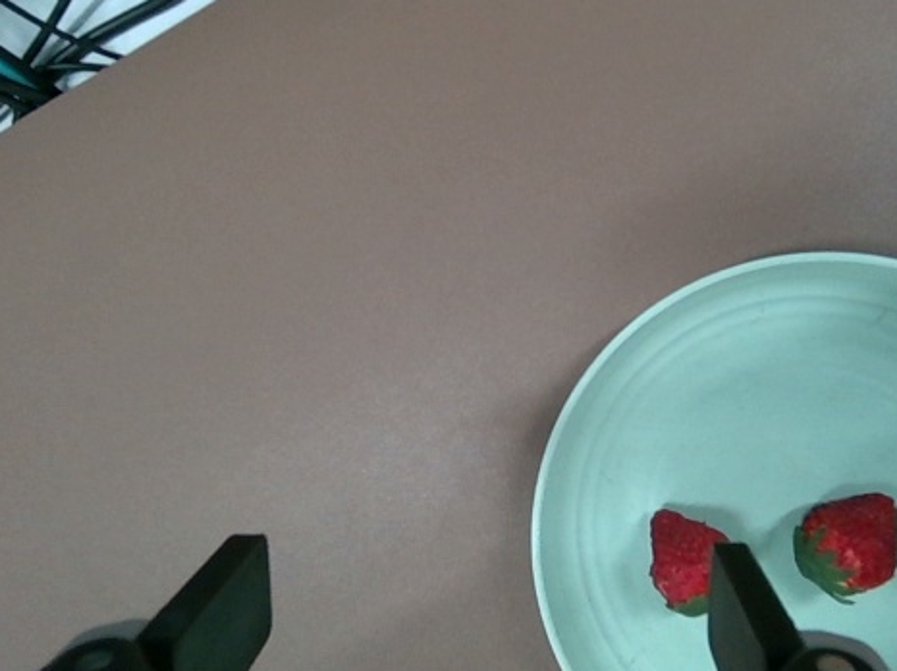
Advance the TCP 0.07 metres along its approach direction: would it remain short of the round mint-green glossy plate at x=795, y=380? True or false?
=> true
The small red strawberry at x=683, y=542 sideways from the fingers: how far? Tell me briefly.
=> 0.060 metres right, approximately.
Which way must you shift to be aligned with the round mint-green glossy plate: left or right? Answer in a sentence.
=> Pretty sure it's right.
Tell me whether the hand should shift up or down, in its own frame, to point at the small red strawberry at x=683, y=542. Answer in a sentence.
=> In the gripper's own frame, the vertical direction toward the small red strawberry at x=683, y=542 is down.
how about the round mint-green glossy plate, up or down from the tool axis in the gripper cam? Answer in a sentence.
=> Go up to aim at the round mint-green glossy plate.
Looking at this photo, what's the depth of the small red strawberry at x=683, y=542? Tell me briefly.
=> Looks like 0.256 metres.
